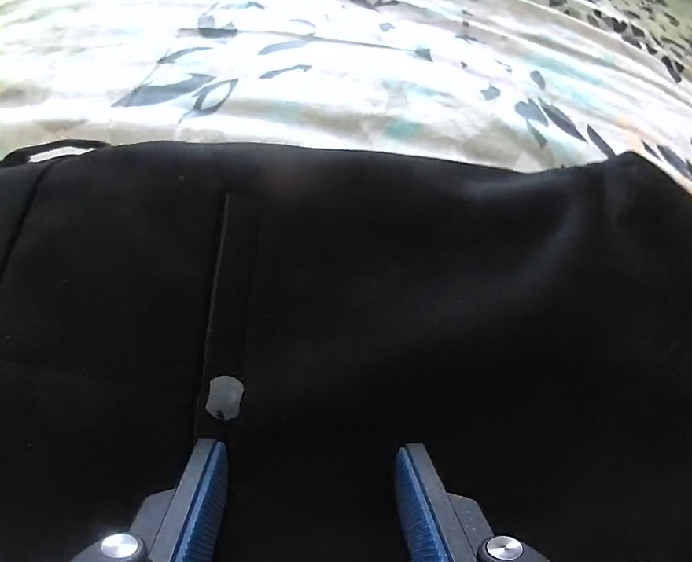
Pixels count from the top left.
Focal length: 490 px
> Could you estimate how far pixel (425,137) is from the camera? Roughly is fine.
That's 231 mm.
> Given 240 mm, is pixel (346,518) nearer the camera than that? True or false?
true
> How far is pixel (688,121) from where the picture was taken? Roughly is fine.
333 mm from the camera.
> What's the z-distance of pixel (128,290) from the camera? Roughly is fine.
Somewhere near 116 mm.
